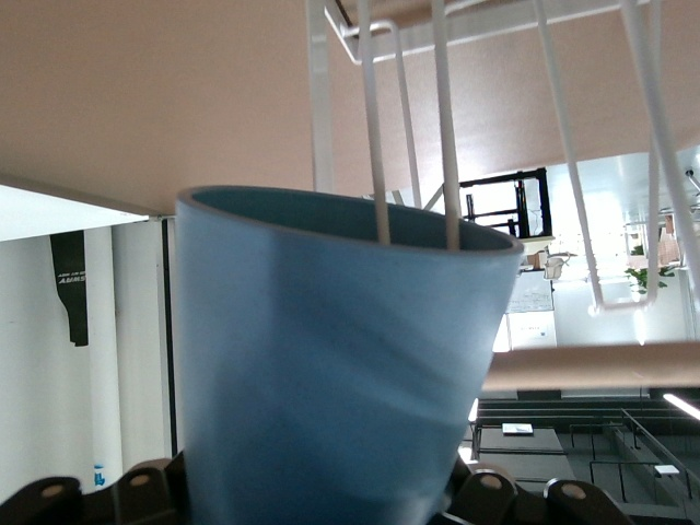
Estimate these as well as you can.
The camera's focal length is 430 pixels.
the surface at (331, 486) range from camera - 0.08 m
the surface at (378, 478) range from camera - 0.08 m
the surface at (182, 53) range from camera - 0.22 m
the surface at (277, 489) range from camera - 0.08 m
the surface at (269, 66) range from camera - 0.24 m
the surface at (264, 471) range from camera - 0.08 m
